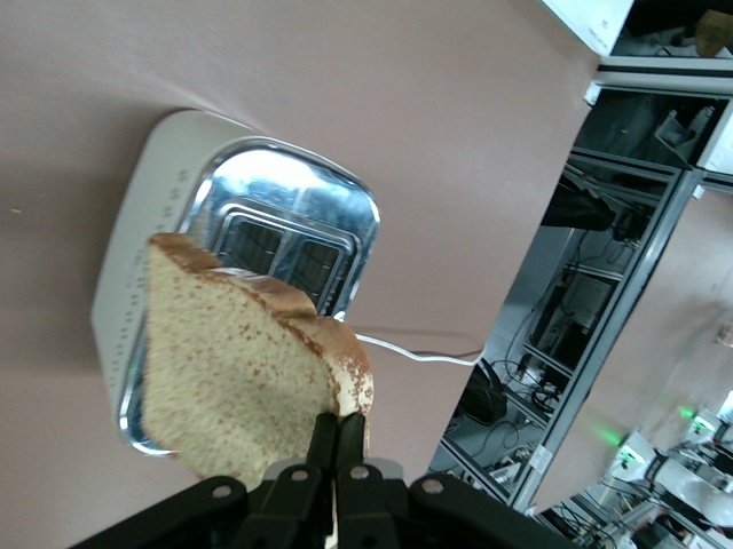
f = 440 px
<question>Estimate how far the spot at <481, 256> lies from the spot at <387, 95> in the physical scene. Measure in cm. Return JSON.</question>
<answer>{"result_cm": 33.4}</answer>
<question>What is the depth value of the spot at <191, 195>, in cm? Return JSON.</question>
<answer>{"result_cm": 26.7}</answer>
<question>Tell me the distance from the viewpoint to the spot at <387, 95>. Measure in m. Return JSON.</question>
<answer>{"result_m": 0.522}</answer>
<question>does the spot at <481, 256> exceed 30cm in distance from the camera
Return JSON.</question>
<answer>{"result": true}</answer>
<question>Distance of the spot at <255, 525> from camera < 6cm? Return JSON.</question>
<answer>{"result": false}</answer>
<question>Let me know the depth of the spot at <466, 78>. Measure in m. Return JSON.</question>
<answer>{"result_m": 0.579}</answer>
